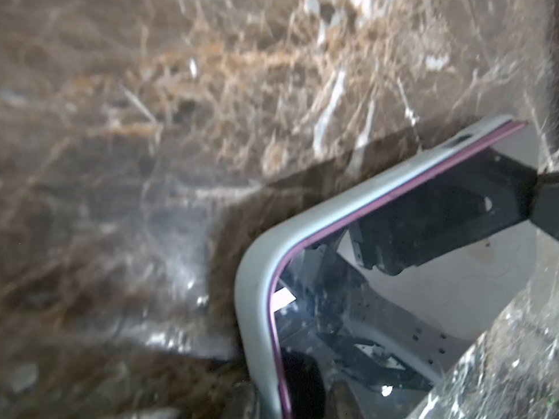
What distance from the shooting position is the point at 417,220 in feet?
0.389

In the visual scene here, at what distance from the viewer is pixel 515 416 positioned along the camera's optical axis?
249 millimetres

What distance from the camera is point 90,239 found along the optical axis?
0.072m

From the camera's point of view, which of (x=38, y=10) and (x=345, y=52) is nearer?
(x=38, y=10)

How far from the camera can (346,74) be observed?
4.18 inches

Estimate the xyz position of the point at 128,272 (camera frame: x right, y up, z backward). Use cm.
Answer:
(-2.9, -1.1, -7.7)

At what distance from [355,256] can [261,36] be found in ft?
0.186

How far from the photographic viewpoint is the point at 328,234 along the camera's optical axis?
0.095 m

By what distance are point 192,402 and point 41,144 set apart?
6.1 cm

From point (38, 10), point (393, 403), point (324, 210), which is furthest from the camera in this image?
point (393, 403)

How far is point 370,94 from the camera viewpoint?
114 millimetres

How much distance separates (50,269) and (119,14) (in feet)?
0.143

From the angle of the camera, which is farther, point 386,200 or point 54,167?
point 386,200

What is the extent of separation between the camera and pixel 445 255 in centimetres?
13.1

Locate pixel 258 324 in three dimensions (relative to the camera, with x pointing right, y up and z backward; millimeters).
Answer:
(-4, -24, -89)

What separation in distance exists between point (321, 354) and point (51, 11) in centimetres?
8.8

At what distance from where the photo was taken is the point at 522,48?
0.591 feet

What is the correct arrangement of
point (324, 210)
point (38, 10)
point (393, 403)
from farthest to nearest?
point (393, 403), point (324, 210), point (38, 10)

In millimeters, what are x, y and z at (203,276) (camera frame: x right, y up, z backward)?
(-17, -14, -88)

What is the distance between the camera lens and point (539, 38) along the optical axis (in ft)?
0.629

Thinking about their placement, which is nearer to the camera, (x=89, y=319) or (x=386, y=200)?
(x=89, y=319)

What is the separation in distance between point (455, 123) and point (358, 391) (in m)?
0.101

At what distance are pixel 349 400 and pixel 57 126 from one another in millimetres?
77
